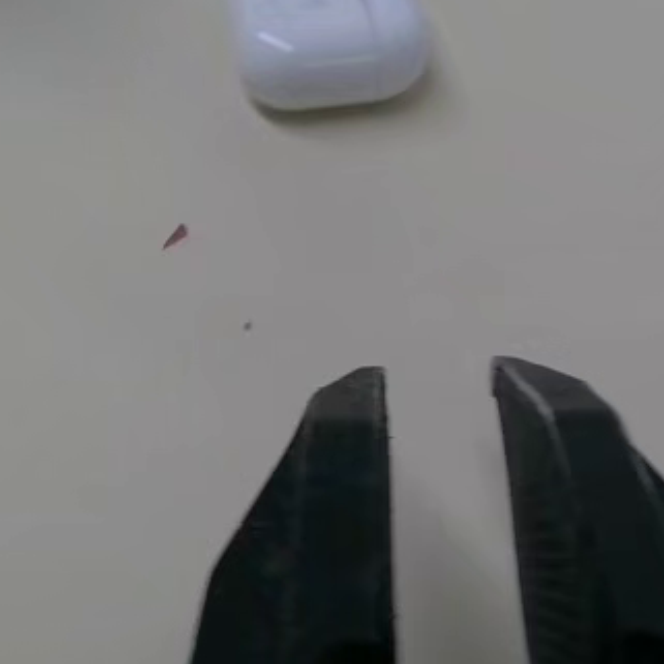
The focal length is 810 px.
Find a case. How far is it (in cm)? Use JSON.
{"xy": [327, 17], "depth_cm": 17.8}
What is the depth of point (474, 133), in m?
0.185
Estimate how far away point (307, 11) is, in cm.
17.9
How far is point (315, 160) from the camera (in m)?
0.180
